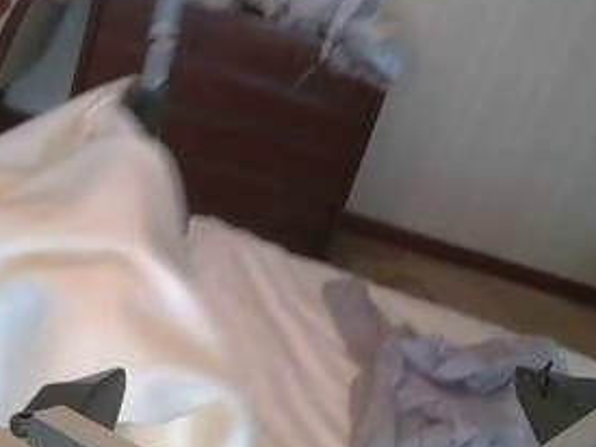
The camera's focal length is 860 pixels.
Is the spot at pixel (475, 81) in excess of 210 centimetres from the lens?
yes
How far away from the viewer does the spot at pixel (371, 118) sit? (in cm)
325.4 centimetres
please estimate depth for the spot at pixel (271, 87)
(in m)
3.205 metres
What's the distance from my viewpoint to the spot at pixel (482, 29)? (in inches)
142.4 inches
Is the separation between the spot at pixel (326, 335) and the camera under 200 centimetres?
yes
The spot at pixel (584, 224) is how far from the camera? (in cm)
397.1 centimetres
